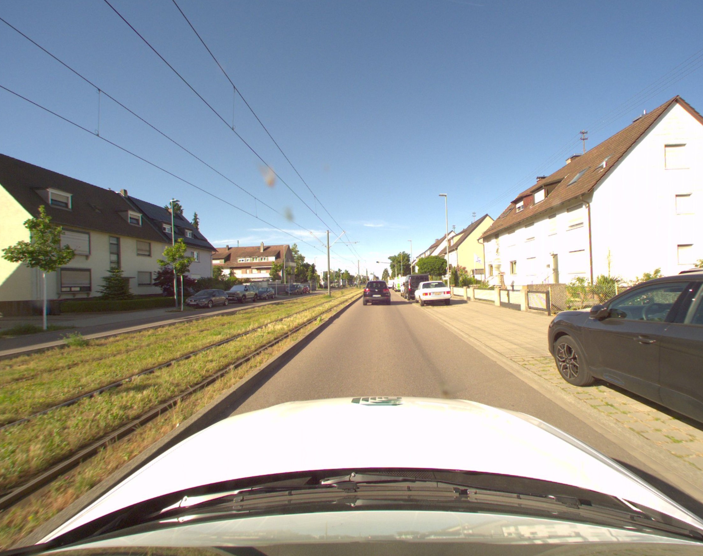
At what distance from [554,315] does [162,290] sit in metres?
37.4

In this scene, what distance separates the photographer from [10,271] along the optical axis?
2211 centimetres

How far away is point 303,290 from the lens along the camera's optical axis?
5276 centimetres

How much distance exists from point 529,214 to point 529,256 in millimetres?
3266

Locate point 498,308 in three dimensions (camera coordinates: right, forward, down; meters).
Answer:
(6.92, 13.84, 1.41)

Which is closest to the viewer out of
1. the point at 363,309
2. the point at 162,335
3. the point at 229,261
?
the point at 162,335

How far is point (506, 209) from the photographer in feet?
109

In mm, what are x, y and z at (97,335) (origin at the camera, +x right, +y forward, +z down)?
(-8632, 11196, 1946)

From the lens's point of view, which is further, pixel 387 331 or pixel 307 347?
pixel 387 331

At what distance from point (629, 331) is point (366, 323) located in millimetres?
8443

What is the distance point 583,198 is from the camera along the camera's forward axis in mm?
16870

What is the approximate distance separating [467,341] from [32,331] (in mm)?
16265

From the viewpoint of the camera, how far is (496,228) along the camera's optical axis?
1178 inches

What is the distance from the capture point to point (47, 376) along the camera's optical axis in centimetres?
576

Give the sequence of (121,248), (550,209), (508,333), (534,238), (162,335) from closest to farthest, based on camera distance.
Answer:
(508,333), (162,335), (550,209), (534,238), (121,248)

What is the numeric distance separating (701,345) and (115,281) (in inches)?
1177

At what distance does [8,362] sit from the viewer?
7152 millimetres

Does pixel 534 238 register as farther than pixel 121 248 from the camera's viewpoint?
No

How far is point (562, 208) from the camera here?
19006 mm

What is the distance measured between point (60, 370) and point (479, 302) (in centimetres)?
1734

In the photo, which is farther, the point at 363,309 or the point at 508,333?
the point at 363,309

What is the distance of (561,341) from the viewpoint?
425cm

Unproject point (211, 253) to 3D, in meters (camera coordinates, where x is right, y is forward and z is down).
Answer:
(-19.01, 43.93, -3.33)
